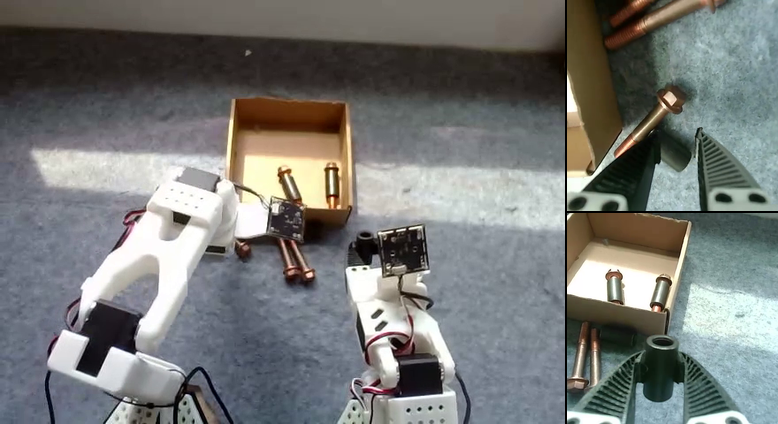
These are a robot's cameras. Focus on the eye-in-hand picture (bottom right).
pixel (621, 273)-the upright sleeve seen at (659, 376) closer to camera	The upright sleeve seen at (659, 376)
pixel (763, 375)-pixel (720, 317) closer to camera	Pixel (763, 375)
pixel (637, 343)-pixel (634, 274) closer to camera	Pixel (637, 343)
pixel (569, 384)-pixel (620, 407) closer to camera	Pixel (620, 407)
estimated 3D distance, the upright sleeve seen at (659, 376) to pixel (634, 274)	19cm
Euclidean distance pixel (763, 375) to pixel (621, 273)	20cm
